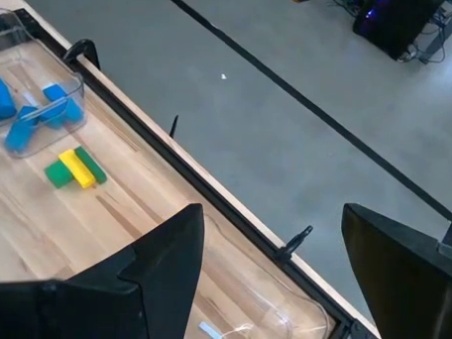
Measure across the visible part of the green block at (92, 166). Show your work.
Real size: about 7.9 cm
Opposite edges: (77, 147), (104, 181)
Size in pixels = sqrt((104 - 77)^2 + (181 - 147)^2) = 43 px
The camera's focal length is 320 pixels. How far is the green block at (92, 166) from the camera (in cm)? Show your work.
Depth = focal length * real size / size in pixels = 320 * 7.9 / 43 = 58.8 cm
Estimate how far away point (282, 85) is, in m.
2.167
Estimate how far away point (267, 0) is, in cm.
269.5
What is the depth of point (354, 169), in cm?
191.5
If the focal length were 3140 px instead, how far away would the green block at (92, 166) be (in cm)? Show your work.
Depth = focal length * real size / size in pixels = 3140 * 7.9 / 43 = 576.9 cm
